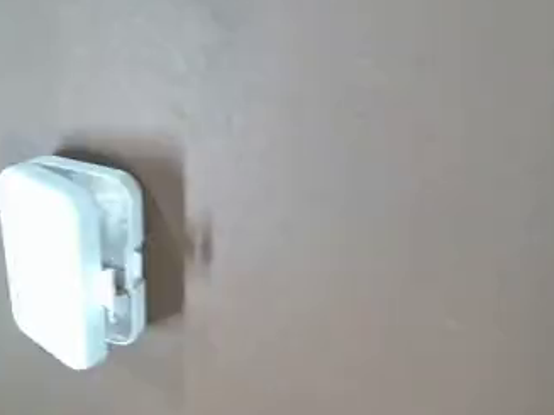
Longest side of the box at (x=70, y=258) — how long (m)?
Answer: 0.118 m
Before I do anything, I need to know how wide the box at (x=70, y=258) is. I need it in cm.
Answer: 7.7 cm
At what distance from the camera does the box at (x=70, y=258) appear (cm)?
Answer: 34.6 cm
